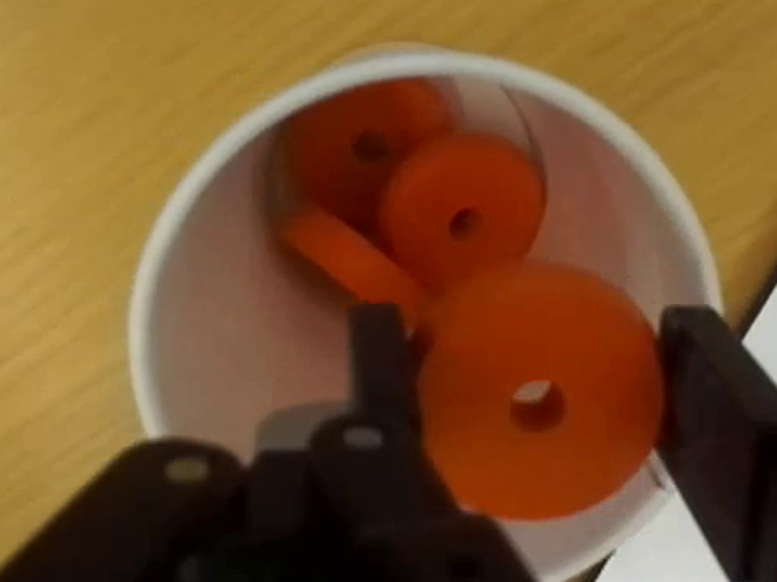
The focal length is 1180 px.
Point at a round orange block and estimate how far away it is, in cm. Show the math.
Pixel: (543, 393)
Opposite edges: (525, 262), (557, 517)
Size in the image = sqrt((557 - 525)^2 + (517 - 262)^2) = 257 px
True size ≈ 3.6 cm
Distance from the camera = focal length * true size / size in the image = 1180 * 3.6 / 257 = 16.5 cm
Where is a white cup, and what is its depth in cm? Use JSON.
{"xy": [205, 372], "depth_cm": 19.8}
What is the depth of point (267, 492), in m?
0.12
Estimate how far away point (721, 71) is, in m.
0.27
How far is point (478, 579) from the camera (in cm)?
9.5
